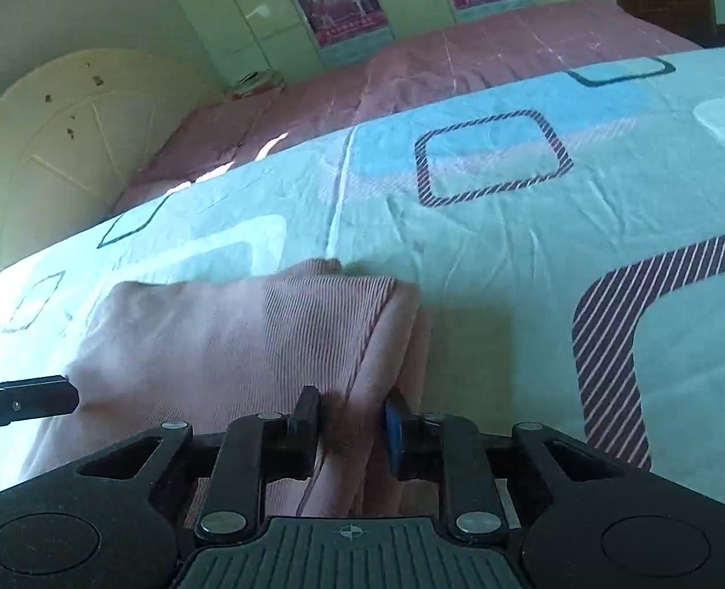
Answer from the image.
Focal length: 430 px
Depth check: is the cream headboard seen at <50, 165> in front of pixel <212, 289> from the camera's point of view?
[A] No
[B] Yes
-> [A] No
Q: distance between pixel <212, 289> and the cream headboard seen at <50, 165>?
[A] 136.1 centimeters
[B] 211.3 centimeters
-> [A] 136.1 centimeters
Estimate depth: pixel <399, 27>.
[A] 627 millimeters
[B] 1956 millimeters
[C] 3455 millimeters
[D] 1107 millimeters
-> [B] 1956 millimeters
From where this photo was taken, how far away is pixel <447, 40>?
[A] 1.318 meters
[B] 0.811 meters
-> [A] 1.318 meters
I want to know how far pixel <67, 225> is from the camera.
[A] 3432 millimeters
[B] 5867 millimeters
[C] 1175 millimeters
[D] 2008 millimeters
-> [C] 1175 millimeters
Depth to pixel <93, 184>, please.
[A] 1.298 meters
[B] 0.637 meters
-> [A] 1.298 meters
